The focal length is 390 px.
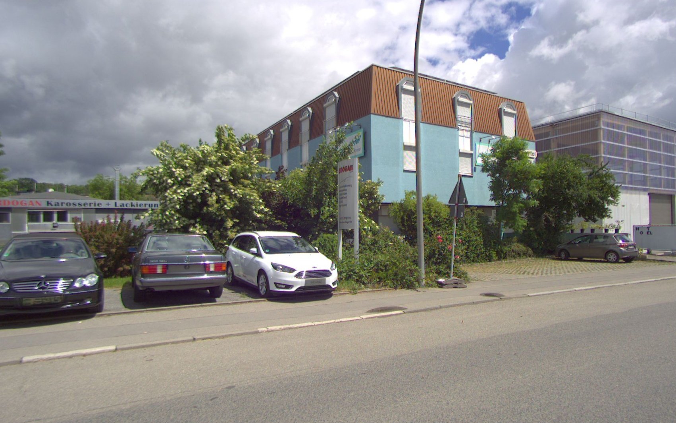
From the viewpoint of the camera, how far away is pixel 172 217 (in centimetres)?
1333

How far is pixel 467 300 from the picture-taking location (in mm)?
8695

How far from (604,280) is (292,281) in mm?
10022

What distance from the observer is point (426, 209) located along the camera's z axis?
65.1ft

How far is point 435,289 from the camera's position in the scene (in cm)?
987

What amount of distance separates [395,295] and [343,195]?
3746mm

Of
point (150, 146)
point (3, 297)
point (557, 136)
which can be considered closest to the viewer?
point (3, 297)

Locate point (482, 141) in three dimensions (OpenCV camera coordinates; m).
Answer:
(9.99, -4.64, 27.25)

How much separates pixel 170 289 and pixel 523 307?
778cm

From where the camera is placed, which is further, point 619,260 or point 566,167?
point 566,167

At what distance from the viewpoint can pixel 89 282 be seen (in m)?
6.63

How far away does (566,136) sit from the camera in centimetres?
4044

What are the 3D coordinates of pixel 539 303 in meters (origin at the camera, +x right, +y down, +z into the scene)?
(4.24, 1.87, 8.22)

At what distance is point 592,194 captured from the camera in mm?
23139

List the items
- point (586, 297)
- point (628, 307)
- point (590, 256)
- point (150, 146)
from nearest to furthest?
1. point (628, 307)
2. point (586, 297)
3. point (150, 146)
4. point (590, 256)

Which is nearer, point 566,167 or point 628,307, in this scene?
point 628,307

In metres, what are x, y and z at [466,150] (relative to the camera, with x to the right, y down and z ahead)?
(8.61, -3.92, 26.54)

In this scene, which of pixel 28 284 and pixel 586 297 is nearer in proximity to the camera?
pixel 28 284

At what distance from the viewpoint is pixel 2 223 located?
26.7 m

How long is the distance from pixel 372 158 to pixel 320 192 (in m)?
8.63

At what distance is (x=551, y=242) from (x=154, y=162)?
23352mm

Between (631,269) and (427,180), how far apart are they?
38.5ft

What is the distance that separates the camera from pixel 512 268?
15411 mm
